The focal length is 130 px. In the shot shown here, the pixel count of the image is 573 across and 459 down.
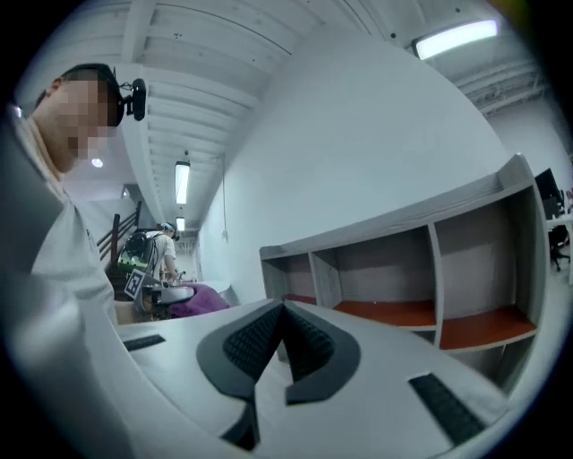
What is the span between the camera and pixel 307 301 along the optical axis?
50.0 centimetres

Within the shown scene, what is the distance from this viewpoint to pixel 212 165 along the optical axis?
1889mm

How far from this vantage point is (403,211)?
0.309 metres

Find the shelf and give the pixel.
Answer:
(422, 269)

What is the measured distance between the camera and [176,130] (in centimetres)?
113.6

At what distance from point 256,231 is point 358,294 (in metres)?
0.747

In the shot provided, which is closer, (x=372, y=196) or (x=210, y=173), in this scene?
(x=372, y=196)

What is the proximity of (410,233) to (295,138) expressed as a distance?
2.266 ft

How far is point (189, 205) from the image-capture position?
111.92 inches

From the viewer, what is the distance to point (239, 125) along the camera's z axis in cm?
135.7

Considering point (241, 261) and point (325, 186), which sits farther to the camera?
point (241, 261)

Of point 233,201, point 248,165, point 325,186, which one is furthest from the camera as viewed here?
point 233,201

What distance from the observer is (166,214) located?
2.945 m

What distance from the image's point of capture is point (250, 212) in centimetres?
103.6

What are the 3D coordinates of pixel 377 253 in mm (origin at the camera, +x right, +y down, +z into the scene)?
(278, 75, 367)

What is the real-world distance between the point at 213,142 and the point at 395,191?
80.41 inches

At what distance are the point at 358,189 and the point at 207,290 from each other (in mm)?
524

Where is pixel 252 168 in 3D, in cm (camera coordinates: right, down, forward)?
(-28.4, -49.5, 102.9)
